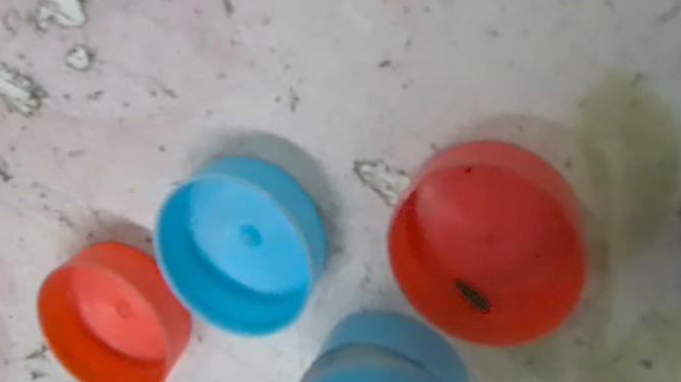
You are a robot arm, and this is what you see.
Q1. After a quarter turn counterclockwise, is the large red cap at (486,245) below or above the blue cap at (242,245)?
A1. Above

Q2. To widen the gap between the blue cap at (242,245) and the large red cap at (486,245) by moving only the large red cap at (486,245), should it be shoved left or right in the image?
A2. Right

